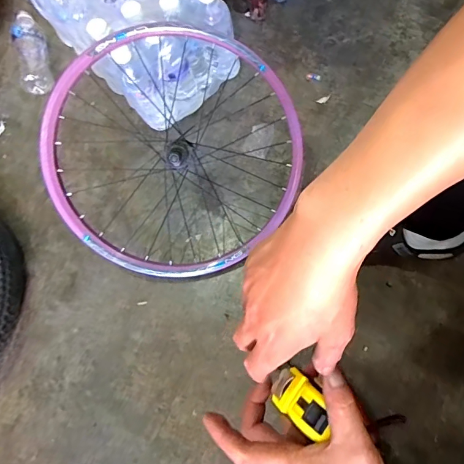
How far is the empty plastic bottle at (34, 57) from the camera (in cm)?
86.7
